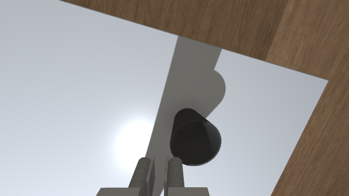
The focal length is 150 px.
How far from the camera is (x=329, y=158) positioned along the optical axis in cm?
157.5

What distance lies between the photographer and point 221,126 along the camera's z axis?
36.2 cm

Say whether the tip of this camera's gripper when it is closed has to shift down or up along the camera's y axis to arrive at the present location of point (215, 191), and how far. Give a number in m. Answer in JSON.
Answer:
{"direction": "down", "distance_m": 0.207}

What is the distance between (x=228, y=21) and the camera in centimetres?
117.4

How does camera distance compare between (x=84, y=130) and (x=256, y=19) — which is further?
(x=256, y=19)

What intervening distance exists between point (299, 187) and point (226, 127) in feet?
6.646

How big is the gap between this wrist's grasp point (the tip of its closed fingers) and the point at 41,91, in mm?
345

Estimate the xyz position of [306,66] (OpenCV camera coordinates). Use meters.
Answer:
(1.171, -0.284, 1.307)

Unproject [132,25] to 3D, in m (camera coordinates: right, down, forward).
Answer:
(-0.085, -0.145, 0.294)

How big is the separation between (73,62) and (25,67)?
0.095 m

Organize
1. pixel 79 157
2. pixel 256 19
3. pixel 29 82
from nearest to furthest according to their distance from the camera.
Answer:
pixel 29 82
pixel 79 157
pixel 256 19

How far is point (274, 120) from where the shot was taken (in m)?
0.367

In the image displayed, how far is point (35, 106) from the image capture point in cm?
32.0

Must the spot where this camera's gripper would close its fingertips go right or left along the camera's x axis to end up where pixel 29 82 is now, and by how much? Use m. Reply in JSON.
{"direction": "left", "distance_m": 0.293}

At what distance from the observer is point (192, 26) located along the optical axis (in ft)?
3.827

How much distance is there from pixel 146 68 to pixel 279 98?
0.321m

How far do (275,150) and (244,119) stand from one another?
13.0 cm

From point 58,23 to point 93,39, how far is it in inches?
2.68

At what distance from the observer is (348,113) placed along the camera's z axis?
4.776ft

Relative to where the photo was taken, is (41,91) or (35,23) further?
(41,91)

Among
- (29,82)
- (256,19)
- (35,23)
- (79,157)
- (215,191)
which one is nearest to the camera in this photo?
(35,23)

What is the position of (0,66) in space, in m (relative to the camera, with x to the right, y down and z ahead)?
(-0.350, -0.063, 0.297)

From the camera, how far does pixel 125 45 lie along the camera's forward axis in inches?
11.90

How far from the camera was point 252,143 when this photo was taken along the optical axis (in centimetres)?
38.0

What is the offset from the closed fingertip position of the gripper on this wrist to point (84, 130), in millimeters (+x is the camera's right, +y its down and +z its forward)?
(-197, 23, 228)

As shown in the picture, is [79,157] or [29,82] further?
[79,157]

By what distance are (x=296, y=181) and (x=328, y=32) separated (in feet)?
5.026
